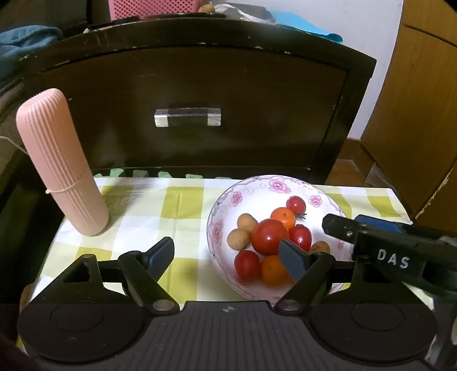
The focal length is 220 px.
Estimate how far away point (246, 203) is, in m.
0.284
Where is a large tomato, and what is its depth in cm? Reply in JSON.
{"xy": [267, 235], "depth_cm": 22.0}
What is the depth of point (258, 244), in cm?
22.2
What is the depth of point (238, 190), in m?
0.279
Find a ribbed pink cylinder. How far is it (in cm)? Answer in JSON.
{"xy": [48, 157], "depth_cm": 14.6}
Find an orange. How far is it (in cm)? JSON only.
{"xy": [273, 273], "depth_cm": 20.2}
